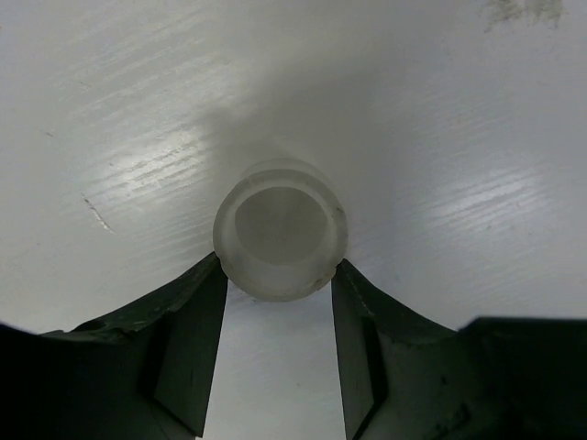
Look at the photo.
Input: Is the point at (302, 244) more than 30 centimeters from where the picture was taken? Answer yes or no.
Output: no
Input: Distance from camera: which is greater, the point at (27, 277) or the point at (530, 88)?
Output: the point at (27, 277)
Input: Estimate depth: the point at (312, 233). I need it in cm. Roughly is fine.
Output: 14 centimeters
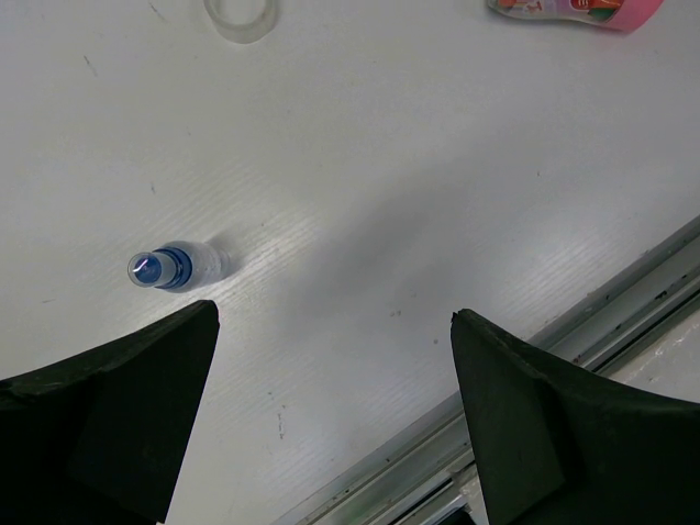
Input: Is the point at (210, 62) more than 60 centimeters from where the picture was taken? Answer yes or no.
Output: no
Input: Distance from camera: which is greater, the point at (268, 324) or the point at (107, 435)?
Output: the point at (268, 324)
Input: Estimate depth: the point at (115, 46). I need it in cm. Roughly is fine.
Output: 32 centimeters
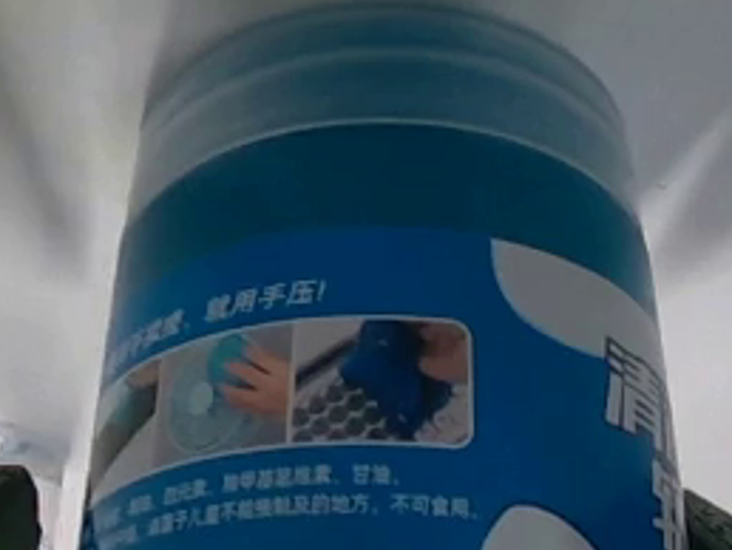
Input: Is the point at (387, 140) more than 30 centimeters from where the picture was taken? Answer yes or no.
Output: no
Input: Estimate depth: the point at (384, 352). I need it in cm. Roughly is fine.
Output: 10 centimeters
